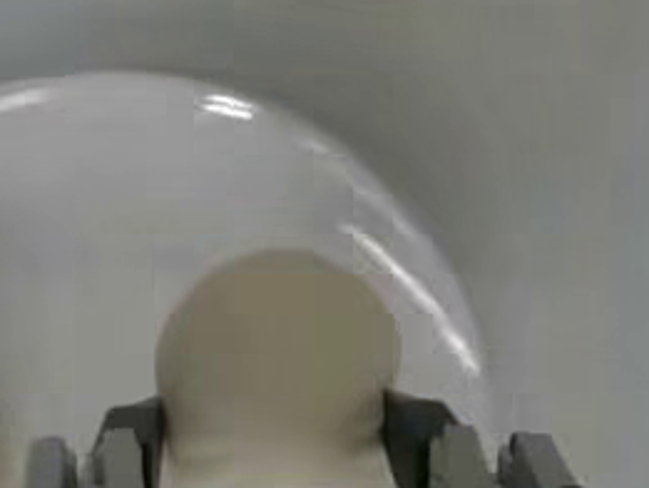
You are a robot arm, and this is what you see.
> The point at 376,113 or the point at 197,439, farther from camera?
The point at 376,113.
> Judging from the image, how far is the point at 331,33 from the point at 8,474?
22.9 centimetres.
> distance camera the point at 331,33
36.1 centimetres.
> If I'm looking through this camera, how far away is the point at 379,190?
34.4 centimetres.
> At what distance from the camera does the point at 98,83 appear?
30.3 centimetres.
